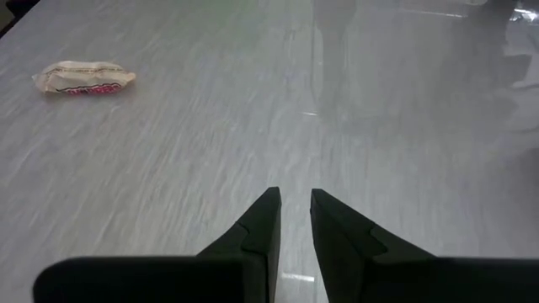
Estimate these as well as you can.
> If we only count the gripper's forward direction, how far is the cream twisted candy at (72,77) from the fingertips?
approx. 14.0 cm
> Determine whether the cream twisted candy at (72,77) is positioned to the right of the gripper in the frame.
no
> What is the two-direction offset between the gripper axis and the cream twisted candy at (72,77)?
left by 17.9 cm and up by 3.5 cm
